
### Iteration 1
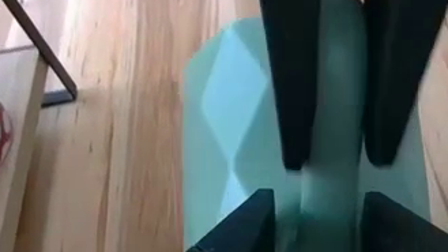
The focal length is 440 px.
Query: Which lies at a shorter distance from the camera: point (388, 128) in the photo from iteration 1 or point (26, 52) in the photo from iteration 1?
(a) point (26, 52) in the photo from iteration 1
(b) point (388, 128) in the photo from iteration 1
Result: (b) point (388, 128) in the photo from iteration 1

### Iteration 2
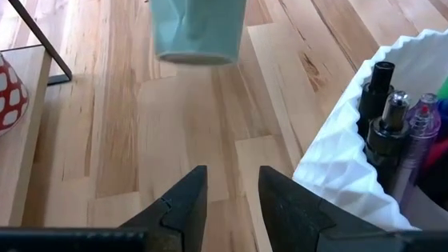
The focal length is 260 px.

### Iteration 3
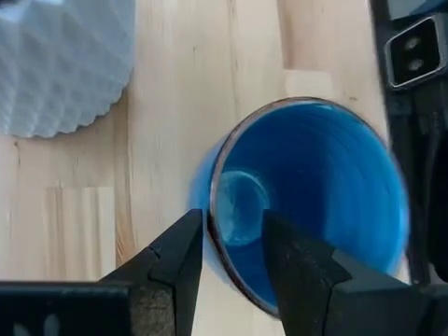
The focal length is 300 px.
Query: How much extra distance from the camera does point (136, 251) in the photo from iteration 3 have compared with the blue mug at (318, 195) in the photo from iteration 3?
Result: 26mm

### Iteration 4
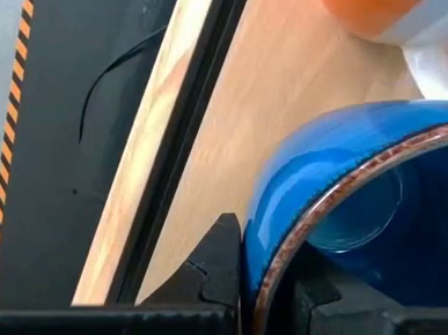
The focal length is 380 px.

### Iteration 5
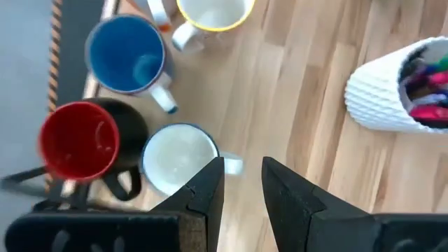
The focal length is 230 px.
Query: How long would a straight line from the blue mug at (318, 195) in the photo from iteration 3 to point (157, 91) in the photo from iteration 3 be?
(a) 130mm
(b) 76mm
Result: (a) 130mm
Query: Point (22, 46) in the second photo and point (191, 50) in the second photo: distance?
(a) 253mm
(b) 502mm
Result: (a) 253mm
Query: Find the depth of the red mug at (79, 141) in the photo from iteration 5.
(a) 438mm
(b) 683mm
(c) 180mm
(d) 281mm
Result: (d) 281mm
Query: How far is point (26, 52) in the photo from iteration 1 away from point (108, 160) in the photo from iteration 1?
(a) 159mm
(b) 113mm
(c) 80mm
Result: (c) 80mm
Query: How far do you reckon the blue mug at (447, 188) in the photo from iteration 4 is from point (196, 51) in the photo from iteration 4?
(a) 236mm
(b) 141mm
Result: (b) 141mm
